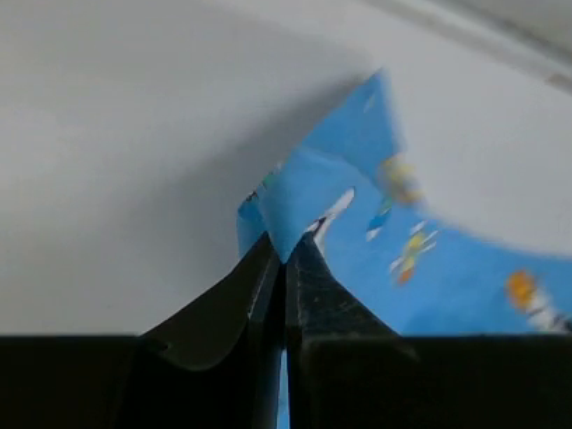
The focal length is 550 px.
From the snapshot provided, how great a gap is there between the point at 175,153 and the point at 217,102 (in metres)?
0.046

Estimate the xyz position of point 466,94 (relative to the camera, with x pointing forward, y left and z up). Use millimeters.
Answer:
(453, -153, 102)

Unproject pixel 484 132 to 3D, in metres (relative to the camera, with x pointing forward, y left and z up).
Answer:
(0.457, -0.169, 0.070)

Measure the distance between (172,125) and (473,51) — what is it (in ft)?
0.872

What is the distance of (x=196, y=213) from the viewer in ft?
1.228

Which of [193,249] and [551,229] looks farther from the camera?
[551,229]

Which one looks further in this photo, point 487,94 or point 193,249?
point 487,94

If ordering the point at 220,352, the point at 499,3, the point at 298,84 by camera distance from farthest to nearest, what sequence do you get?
the point at 499,3
the point at 298,84
the point at 220,352

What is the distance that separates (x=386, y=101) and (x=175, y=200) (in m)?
0.179

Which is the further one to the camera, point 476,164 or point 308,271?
point 476,164

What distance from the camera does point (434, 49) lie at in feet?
1.453

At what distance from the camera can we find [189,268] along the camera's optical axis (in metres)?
0.373

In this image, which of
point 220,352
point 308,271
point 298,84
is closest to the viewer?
point 220,352

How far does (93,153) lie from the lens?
0.353m

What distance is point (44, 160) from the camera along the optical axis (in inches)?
13.53

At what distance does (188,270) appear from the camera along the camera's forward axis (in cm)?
37.2

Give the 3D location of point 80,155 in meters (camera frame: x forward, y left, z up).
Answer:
(0.351, 0.131, 0.038)

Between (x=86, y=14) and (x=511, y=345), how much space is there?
1.236 feet

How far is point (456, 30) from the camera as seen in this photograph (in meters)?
0.451

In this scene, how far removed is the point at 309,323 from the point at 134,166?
298 millimetres

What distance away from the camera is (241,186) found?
15.16 inches

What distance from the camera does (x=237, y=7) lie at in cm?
38.7

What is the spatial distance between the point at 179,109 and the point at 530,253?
318 mm
